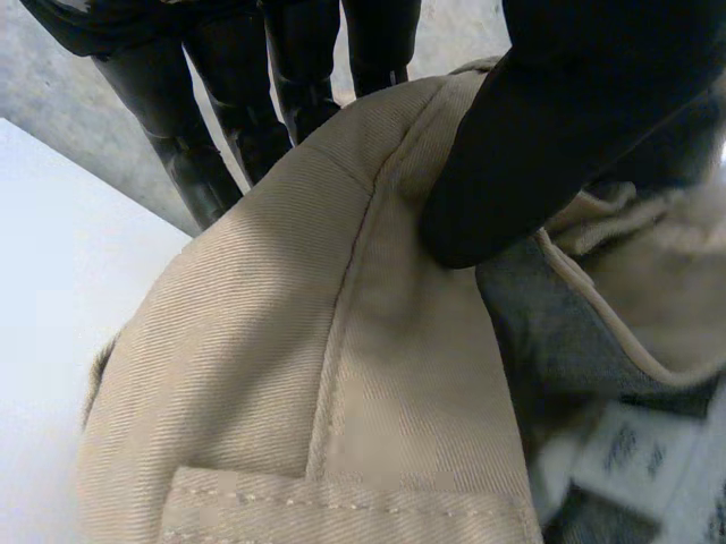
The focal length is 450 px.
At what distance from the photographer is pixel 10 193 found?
0.407 metres

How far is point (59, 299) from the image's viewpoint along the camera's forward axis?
41.8 cm

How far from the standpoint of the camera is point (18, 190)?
0.409 metres

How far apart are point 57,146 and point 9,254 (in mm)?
113

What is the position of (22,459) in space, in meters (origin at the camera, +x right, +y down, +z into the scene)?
(-0.323, 0.174, 0.417)

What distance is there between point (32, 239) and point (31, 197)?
3.9cm

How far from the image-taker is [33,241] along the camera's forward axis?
0.412 meters

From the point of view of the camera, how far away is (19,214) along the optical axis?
40.9cm

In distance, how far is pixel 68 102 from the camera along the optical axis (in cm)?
42.6

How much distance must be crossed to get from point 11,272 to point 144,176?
0.486 ft

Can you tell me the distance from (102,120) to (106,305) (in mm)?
180

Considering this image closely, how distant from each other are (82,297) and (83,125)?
168mm

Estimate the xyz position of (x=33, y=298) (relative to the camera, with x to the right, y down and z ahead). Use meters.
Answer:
(-0.310, 0.021, 0.414)

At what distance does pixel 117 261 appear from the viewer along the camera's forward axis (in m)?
0.424

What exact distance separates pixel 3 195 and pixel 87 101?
0.382 feet

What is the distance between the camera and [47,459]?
1.387 feet

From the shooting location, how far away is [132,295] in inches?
16.78

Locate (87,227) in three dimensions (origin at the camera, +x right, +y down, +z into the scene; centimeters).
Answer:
(-26.3, -4.6, 42.1)
